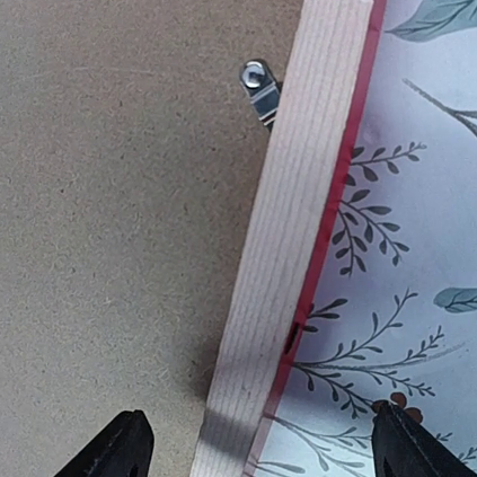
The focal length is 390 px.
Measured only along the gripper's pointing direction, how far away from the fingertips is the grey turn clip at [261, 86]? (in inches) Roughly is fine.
About 2 in along the axis.
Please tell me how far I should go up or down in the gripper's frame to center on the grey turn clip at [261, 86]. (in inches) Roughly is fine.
Move 3 in up.
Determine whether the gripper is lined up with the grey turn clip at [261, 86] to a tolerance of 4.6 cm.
Nope
